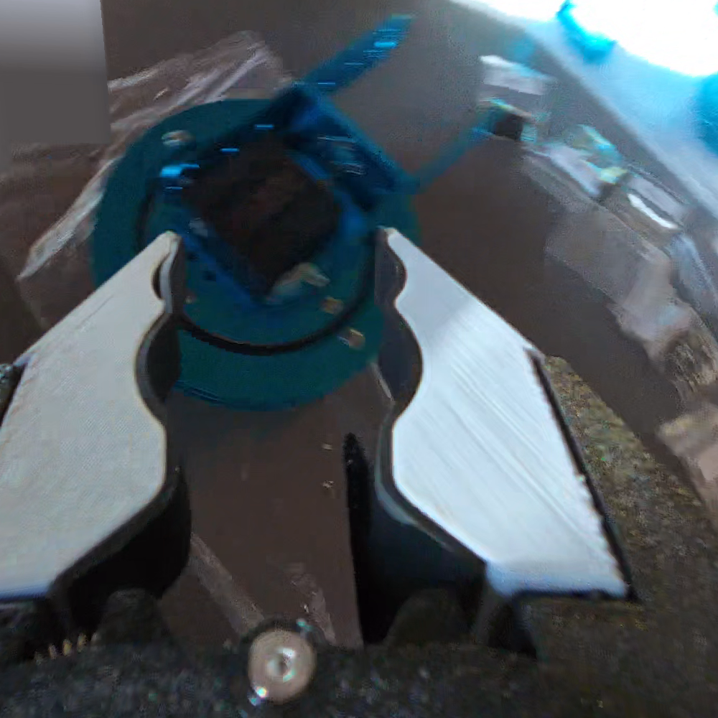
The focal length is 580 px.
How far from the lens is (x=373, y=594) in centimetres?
26.2

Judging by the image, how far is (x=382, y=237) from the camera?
0.449ft

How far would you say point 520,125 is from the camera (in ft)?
1.101

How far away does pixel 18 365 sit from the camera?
0.284 feet

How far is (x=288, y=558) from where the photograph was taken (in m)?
0.257

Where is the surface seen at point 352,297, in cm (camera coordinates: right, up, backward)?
(-0.4, 2.4, -20.9)

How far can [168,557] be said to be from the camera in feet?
0.245

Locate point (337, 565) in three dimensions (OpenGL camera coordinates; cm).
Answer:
(-1.2, -8.6, -26.1)

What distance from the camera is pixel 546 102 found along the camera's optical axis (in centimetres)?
34.5

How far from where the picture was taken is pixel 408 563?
0.077m

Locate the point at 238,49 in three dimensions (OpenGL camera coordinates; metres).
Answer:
(-0.070, 0.178, -0.306)

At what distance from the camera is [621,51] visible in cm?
36.7
